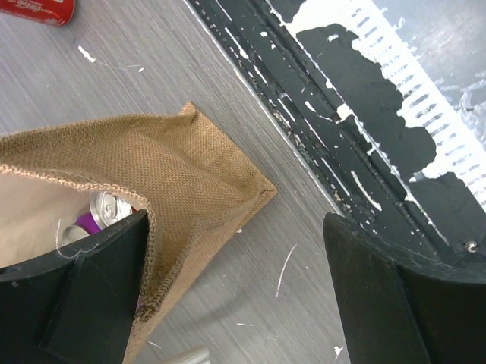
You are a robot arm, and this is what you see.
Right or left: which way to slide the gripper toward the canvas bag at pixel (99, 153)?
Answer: left
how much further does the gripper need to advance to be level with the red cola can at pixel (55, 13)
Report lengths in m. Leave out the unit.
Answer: 0.306
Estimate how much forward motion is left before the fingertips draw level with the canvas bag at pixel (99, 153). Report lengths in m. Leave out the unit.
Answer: 0.068
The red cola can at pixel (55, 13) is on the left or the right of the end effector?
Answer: left
